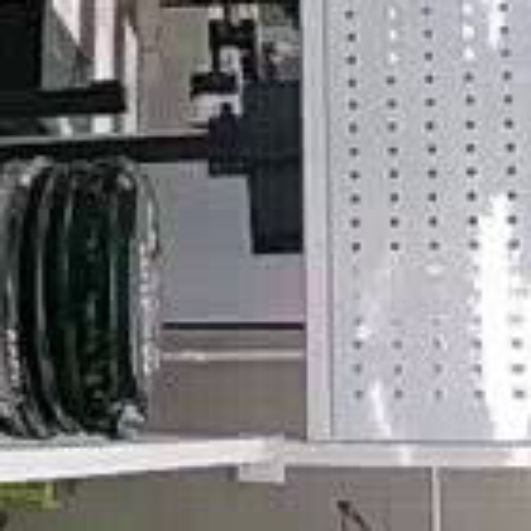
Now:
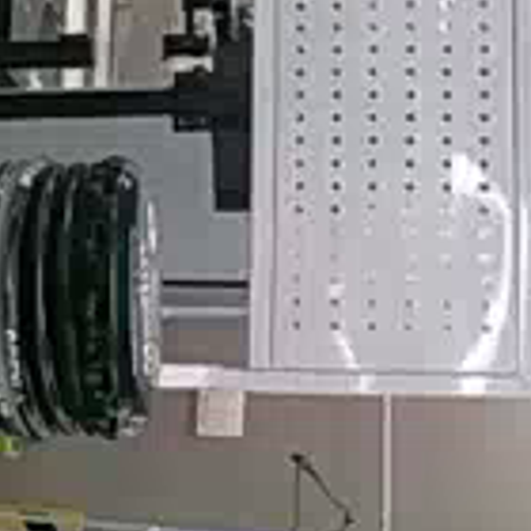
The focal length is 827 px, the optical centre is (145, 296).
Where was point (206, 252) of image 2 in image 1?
[248, 298]
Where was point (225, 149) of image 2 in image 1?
[261, 193]
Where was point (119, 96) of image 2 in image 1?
[153, 142]
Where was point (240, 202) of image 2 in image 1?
[281, 245]
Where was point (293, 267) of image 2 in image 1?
[353, 330]
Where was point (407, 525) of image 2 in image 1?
out of view
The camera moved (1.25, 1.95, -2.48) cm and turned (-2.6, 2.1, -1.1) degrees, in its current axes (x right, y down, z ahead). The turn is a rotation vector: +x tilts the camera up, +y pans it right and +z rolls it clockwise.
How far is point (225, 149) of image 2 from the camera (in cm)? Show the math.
Same point in image 1: (261, 193)
Lens distortion: small
With the camera's turn undone = (261, 193) rotated by (2.6, -2.1, 1.1) degrees = (233, 157)
Disparity in x = 233 - 225 = 8 px, too small to triangulate
Depth by eye ~ 153.1 cm
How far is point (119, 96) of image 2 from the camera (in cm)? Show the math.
Same point in image 1: (153, 142)
Lens distortion: small
With the camera's turn undone = (153, 142) rotated by (2.6, -2.1, 1.1) degrees = (126, 103)
Disparity in x = 126 - 119 = 7 px, too small to triangulate
Depth by eye ~ 151.3 cm
